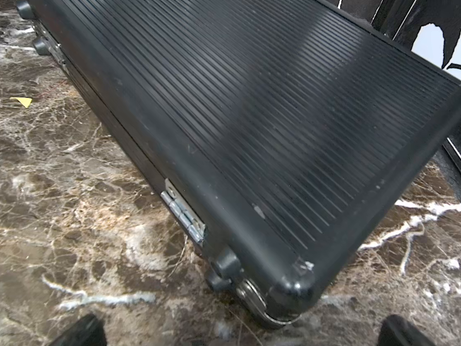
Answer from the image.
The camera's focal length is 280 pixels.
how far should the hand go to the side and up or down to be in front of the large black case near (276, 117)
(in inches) Jog 0.8 inches to the right and 1.7 inches up.
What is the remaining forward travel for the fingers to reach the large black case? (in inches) Roughly 3.3 inches.
